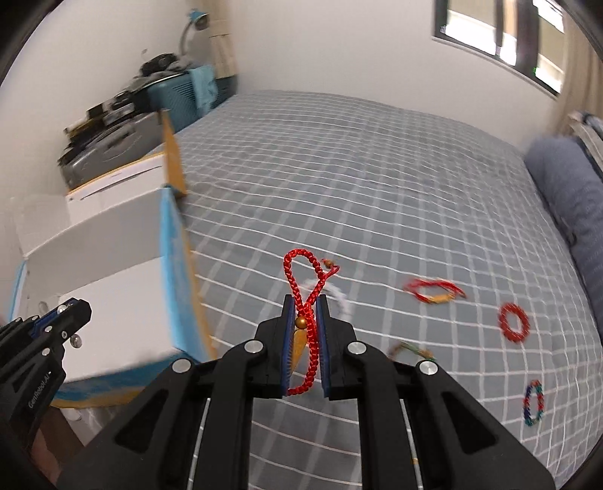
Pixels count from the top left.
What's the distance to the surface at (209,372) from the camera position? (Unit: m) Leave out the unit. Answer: 0.065
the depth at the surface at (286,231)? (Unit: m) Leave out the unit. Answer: 0.387
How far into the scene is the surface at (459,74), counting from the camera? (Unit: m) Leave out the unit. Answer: 0.643
